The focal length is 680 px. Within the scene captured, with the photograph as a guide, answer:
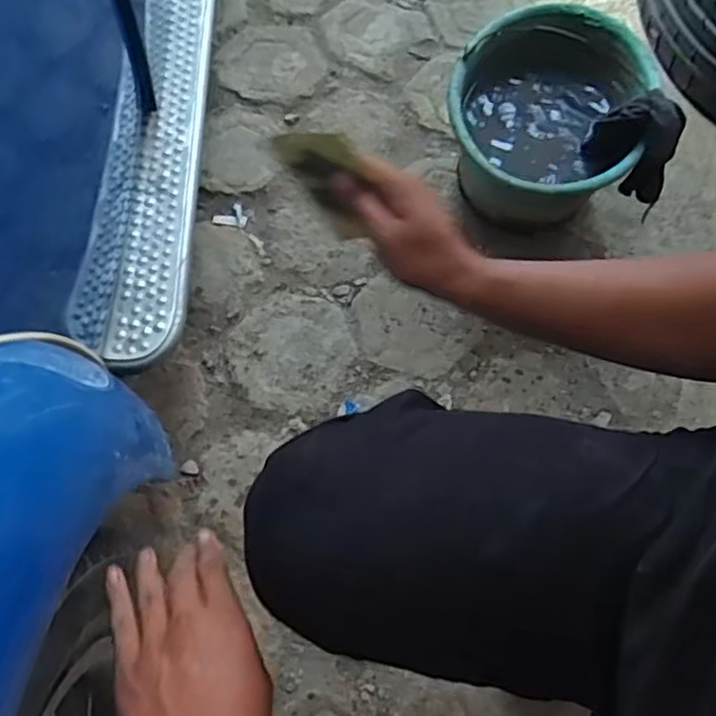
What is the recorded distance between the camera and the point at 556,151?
0.948 metres

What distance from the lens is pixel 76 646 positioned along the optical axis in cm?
56.3

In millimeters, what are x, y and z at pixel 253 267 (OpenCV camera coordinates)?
(-166, -144, 1083)

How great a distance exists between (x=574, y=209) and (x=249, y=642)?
33.29 inches

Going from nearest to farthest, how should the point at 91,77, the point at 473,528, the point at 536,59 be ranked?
1. the point at 473,528
2. the point at 536,59
3. the point at 91,77

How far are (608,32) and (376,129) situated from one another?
0.381 meters

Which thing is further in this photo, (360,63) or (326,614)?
(360,63)

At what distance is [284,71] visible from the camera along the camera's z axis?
1.185 m

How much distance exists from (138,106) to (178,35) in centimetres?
14.7

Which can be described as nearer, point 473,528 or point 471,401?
point 473,528

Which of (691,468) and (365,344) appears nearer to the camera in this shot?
(691,468)

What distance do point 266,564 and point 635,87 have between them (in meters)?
0.859

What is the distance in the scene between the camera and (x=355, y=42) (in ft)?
3.957

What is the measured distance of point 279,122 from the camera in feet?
3.817

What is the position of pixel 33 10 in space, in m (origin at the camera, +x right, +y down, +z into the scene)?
(-0.527, -0.565, 1.105)

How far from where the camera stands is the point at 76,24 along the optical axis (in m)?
1.112

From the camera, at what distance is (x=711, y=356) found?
53.0cm

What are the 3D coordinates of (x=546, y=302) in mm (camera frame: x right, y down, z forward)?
(161, -47, 580)

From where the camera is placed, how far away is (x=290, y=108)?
1170 mm

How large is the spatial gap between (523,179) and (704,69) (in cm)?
39.8

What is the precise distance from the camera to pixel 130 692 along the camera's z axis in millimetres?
449

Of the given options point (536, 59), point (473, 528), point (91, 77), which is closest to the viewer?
point (473, 528)

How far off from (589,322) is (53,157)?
2.938 ft
